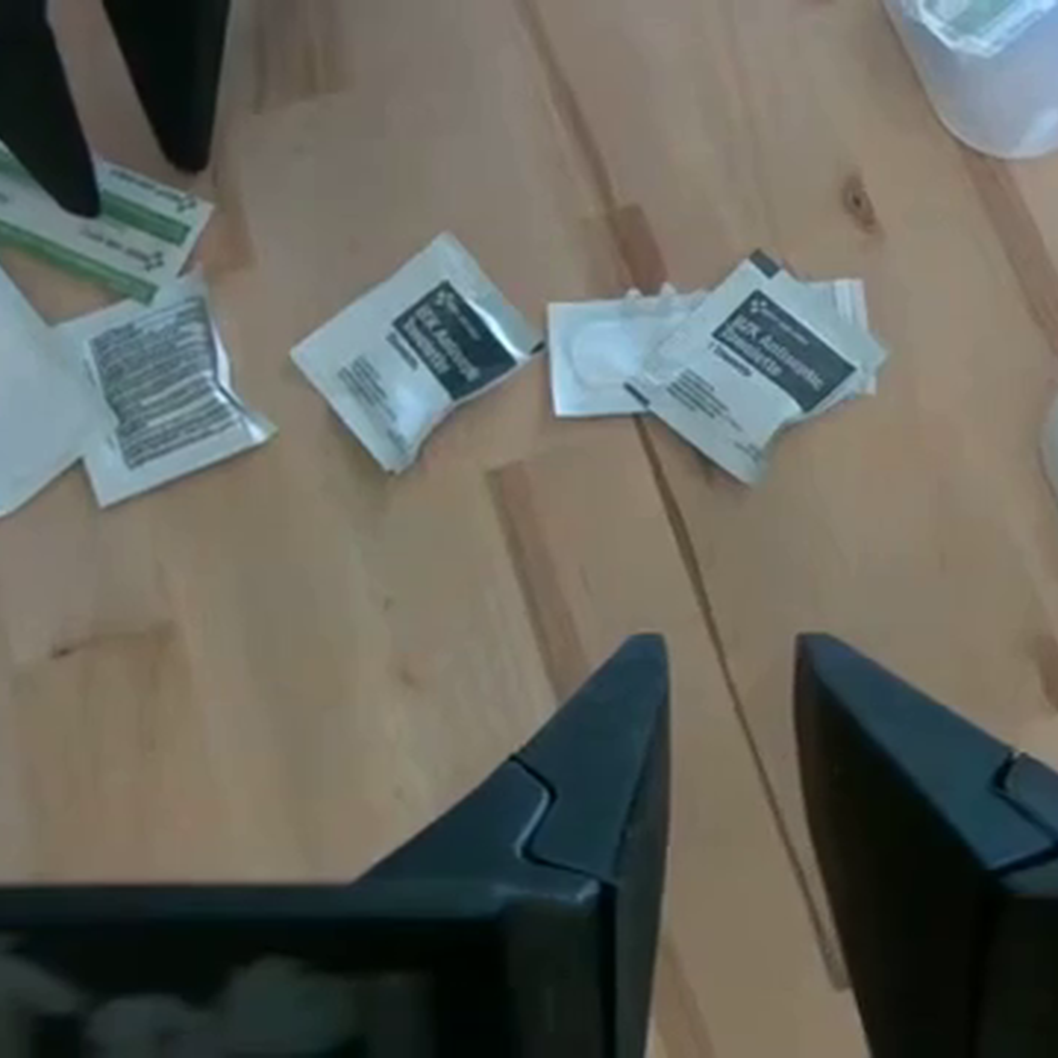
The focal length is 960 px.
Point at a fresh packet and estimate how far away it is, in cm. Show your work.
Pixel: (409, 348)
Opposite edges: (339, 416), (497, 288)
Span in pixels = √((497 - 339)² + (416 - 288)²) = 203 px
Actual span ≈ 5.6 cm
Distance from the camera = focal length · actual span / span in pixels = 960 · 5.6 / 203 = 26.5 cm
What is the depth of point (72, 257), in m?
0.271
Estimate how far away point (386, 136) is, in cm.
28.4
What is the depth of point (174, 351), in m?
0.266
